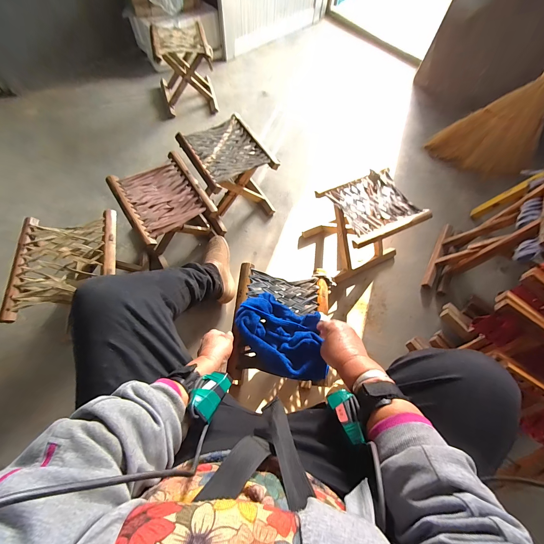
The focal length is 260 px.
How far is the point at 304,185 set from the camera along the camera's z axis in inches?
44.79

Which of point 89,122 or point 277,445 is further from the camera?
point 89,122

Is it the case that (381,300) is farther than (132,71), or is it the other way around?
(132,71)

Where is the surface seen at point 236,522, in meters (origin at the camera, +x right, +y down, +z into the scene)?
(-0.025, 0.177, 0.184)

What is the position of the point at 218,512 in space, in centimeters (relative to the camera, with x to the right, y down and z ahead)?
(-3.9, 17.5, 18.9)

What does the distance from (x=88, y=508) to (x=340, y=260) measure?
34.05 inches

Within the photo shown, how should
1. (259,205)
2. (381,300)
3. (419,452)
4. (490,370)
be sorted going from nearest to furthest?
(419,452) < (490,370) < (381,300) < (259,205)

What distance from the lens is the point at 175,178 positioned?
78.3cm

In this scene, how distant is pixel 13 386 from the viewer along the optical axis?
2.362 ft

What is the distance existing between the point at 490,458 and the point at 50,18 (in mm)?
2046

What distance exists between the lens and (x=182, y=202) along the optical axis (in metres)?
0.764

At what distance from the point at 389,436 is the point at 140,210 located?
0.760m

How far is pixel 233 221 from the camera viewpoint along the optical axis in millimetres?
1024

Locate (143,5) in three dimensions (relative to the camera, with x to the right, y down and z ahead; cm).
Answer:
(-57.9, -120.0, 117.1)

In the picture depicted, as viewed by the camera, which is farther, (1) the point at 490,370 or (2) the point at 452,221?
(2) the point at 452,221

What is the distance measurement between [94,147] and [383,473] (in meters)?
1.489

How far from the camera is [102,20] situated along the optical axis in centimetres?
125.7

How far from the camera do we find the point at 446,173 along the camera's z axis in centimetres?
118.3

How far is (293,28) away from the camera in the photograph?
1593 millimetres

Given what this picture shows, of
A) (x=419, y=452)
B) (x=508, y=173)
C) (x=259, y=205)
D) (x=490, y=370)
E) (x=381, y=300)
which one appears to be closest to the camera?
(x=419, y=452)

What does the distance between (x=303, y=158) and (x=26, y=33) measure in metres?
1.325

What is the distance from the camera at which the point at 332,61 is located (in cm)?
157.8

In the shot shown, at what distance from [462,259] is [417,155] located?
62.1 centimetres
